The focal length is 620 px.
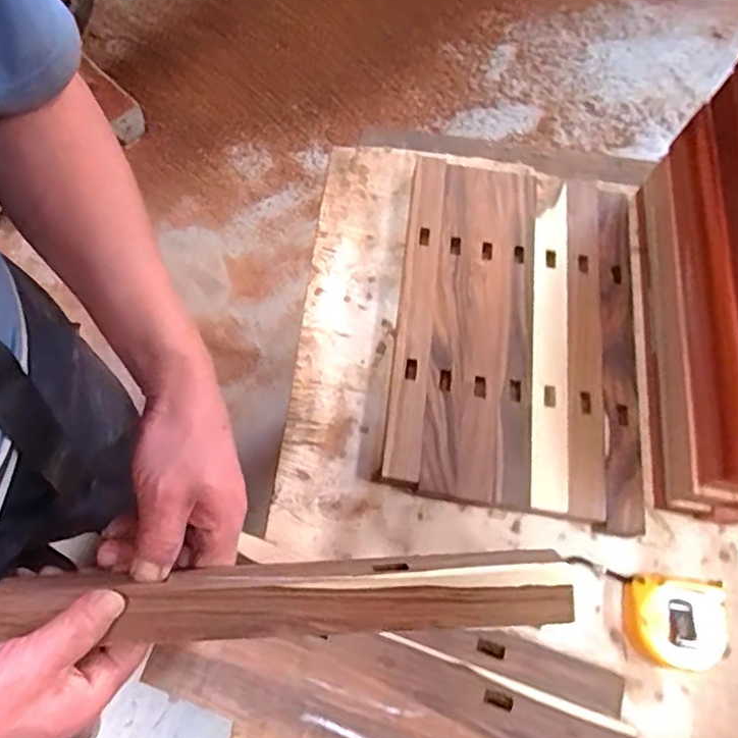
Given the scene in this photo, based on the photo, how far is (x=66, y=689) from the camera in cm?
31.7

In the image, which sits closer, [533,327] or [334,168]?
[533,327]

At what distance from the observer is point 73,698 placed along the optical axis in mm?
319

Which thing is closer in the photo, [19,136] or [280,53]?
[19,136]

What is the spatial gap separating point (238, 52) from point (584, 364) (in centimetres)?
144.3

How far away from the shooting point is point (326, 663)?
44.8 cm

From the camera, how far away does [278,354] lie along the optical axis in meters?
1.337

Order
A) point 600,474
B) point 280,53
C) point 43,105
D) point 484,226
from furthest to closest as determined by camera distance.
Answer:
point 280,53, point 484,226, point 600,474, point 43,105

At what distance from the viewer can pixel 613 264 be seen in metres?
0.598

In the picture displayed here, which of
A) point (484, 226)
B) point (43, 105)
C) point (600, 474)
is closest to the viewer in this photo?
point (43, 105)

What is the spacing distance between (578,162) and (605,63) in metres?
1.250

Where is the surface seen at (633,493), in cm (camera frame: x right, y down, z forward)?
(20.8, 9.8, 51.9)

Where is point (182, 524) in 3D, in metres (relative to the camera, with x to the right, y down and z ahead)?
(-0.109, 0.089, 0.351)

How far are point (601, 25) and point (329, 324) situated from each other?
170.5 centimetres

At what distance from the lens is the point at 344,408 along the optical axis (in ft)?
1.803

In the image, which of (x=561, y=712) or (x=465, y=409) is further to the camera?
(x=465, y=409)

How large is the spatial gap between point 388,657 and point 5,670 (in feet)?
0.835

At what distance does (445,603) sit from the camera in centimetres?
34.3

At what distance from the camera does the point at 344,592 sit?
1.117ft

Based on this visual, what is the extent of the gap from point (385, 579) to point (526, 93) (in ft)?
5.255

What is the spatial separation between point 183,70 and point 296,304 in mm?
725

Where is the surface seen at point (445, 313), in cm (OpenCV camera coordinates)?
(6.7, -5.1, 56.0)

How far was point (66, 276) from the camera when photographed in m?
0.374
